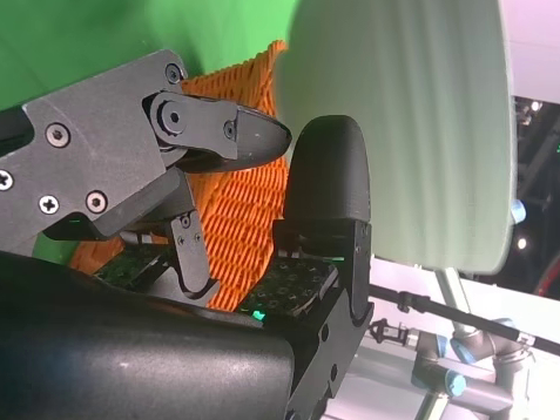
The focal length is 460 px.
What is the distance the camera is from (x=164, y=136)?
121 mm

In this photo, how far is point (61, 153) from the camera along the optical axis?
0.096 m

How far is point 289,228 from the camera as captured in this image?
15.6cm

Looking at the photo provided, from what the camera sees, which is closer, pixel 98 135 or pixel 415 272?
pixel 98 135

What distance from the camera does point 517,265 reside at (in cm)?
488.6

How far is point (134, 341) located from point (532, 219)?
5.518 metres

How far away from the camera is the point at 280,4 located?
611 mm

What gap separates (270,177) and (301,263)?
1.200 ft

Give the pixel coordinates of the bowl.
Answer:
(412, 107)

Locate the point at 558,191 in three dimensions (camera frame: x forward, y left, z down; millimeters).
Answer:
(4726, -2972, -197)

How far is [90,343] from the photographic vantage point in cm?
6.6

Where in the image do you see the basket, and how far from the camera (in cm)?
(241, 208), 48.5 cm

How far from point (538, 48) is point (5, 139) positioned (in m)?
2.674

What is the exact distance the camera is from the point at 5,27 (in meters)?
0.235

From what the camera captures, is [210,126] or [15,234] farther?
[210,126]

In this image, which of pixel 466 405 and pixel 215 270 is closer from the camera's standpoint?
pixel 215 270

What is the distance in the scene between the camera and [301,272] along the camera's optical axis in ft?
0.463

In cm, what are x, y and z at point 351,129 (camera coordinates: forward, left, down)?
(15.8, -2.5, -2.8)
